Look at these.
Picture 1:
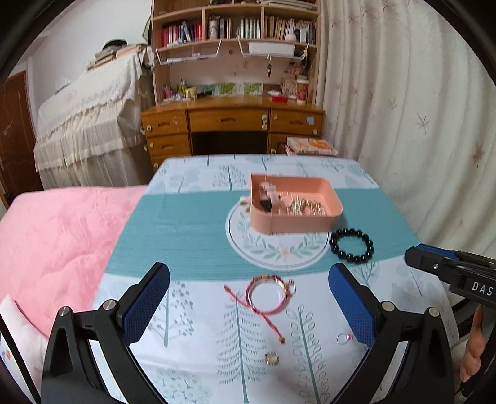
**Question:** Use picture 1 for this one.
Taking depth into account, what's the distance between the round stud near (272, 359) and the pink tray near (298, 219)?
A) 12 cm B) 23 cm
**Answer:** B

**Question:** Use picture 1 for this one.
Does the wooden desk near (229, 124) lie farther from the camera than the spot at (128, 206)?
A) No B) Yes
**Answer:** B

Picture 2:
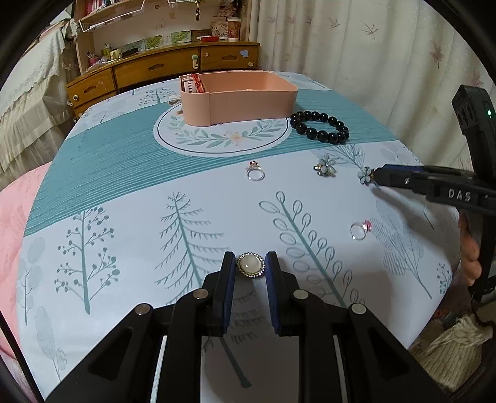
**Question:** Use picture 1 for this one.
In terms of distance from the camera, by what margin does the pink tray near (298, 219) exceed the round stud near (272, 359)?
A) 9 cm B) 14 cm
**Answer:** B

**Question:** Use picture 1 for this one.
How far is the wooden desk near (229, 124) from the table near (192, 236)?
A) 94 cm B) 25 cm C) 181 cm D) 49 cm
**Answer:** A

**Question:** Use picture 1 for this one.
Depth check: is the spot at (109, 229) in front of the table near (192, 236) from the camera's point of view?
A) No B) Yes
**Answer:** A

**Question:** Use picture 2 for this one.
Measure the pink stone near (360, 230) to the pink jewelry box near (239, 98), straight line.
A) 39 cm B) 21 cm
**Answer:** B

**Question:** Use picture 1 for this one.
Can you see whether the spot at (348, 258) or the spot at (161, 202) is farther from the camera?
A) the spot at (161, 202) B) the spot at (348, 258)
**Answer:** A

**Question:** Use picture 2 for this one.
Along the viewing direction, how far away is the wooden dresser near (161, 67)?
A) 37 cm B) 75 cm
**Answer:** B

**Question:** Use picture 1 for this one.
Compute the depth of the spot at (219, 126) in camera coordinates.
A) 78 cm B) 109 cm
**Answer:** B

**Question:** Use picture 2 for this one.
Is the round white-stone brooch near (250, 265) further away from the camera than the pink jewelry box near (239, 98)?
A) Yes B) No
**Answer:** B

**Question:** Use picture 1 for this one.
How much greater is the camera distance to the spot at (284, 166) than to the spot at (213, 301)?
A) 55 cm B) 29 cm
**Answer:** B

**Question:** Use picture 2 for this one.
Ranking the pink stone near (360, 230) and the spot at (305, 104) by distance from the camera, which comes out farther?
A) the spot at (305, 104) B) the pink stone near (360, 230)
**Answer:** A

